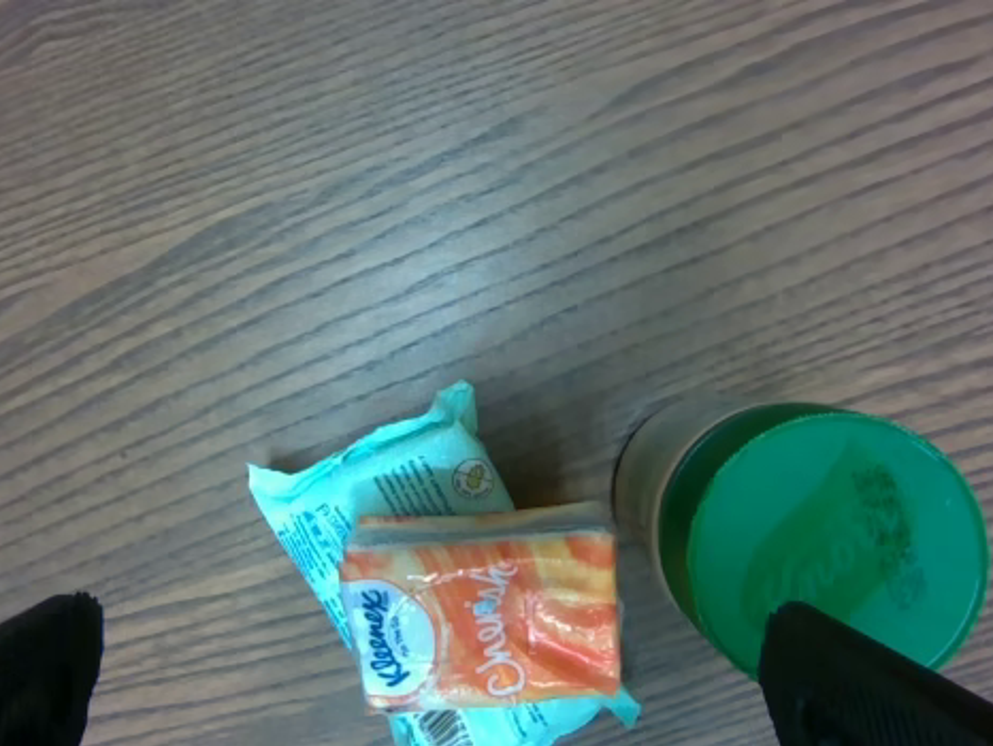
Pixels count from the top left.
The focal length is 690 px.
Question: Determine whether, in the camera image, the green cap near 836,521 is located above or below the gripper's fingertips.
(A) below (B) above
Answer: (B) above

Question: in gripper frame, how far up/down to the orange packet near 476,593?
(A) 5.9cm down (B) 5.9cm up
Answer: (A) 5.9cm down

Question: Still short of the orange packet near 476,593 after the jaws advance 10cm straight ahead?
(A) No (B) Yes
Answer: (A) No

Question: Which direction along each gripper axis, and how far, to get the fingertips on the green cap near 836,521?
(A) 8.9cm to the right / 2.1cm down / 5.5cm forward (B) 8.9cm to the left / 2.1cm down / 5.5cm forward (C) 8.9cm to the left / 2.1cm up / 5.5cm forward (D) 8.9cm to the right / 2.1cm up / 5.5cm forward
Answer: (A) 8.9cm to the right / 2.1cm down / 5.5cm forward

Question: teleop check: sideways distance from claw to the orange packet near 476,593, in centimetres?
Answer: 1.1cm to the right

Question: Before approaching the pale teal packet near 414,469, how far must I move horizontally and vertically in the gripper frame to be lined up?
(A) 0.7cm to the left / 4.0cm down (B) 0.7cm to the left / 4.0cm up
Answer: (A) 0.7cm to the left / 4.0cm down

